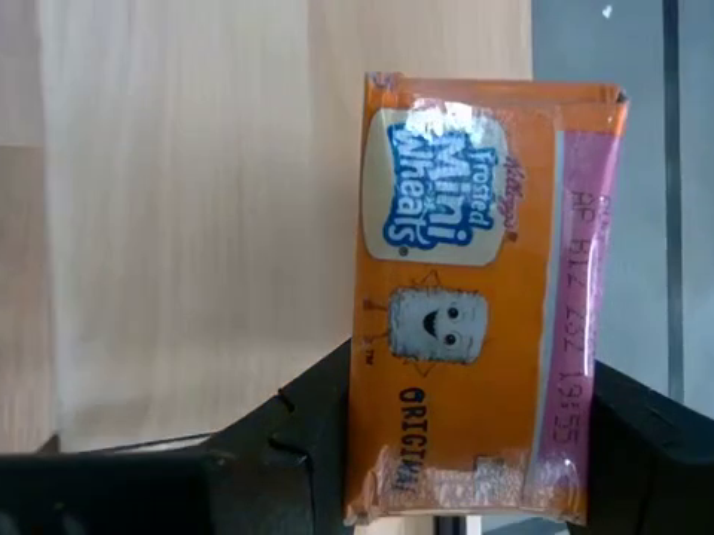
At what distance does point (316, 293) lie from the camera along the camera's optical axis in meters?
0.196

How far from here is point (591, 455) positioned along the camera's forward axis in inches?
2.76

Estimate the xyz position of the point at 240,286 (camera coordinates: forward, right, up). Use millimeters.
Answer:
(188, -44, -7)

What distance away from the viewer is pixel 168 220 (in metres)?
0.181

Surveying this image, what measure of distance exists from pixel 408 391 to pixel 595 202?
3.9 cm

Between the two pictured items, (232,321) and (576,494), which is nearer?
(576,494)

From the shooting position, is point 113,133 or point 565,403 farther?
point 113,133

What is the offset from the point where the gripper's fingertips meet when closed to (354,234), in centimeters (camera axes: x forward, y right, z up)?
(9.2, -2.3, 3.2)

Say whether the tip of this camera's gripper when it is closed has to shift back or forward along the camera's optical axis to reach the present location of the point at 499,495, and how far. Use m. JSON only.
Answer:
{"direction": "back", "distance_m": 0.038}

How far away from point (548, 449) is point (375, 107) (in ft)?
0.186

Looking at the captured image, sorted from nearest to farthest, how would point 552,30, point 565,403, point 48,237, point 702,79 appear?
point 565,403
point 48,237
point 552,30
point 702,79

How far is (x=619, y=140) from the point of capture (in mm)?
69

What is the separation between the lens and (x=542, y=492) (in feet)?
0.227

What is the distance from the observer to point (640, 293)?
1518 mm

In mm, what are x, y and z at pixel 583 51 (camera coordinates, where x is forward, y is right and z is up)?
(1427, 708, 677)

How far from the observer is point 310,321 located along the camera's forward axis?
19.6 cm

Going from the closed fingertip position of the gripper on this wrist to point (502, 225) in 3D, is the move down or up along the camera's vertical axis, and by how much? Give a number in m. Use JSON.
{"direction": "up", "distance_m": 0.025}

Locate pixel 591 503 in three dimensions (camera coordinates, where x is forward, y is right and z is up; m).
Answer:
(0.071, 0.036, -0.037)

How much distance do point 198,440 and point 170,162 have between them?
103 mm

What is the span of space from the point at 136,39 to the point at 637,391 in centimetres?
18.9

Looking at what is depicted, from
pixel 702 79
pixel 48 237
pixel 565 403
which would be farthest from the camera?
pixel 702 79

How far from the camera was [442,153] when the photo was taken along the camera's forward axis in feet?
0.228

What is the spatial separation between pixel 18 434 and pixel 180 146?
0.227 m

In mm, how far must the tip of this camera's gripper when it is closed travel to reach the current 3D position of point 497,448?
39

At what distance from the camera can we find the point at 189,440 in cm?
18.5

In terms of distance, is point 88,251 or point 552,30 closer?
point 88,251

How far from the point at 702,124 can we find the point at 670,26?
35.9cm
